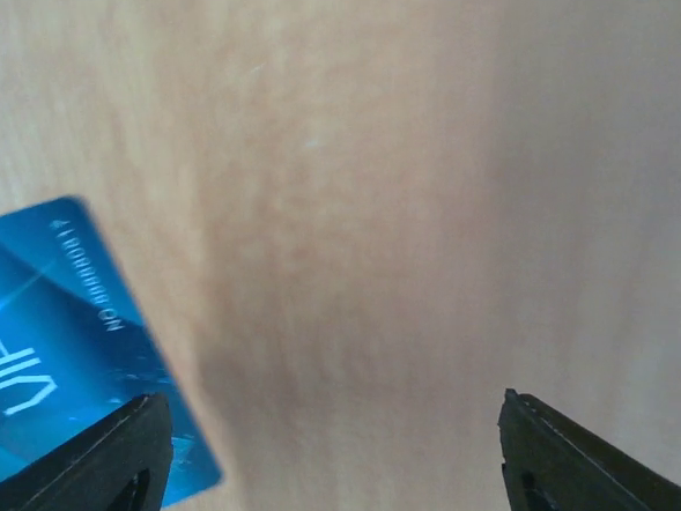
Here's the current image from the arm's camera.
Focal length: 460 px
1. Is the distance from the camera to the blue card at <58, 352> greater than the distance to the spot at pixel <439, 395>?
No
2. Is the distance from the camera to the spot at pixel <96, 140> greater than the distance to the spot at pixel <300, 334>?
No
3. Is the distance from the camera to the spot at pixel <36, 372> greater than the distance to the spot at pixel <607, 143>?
No
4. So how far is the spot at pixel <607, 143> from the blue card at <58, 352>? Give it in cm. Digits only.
14.3
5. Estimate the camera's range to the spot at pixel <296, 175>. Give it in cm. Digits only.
9.9
